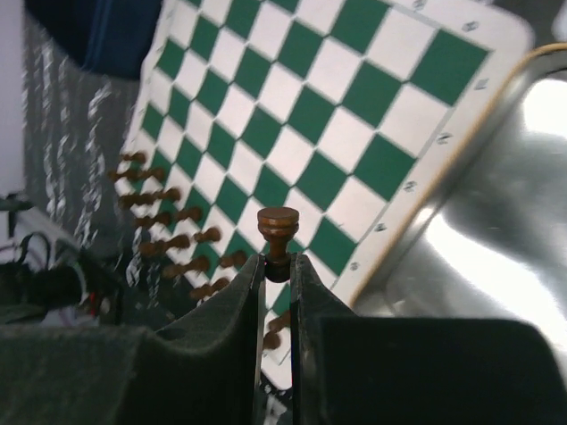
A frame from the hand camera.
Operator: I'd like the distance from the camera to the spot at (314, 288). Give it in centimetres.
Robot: about 10.3 centimetres
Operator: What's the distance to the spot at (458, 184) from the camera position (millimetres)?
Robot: about 234 millimetres
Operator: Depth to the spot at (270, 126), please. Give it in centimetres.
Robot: about 32.7 centimetres
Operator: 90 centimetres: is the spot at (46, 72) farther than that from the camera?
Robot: nope
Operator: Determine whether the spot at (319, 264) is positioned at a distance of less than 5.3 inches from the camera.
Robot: nope
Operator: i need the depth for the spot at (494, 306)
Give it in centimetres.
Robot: about 22.7 centimetres
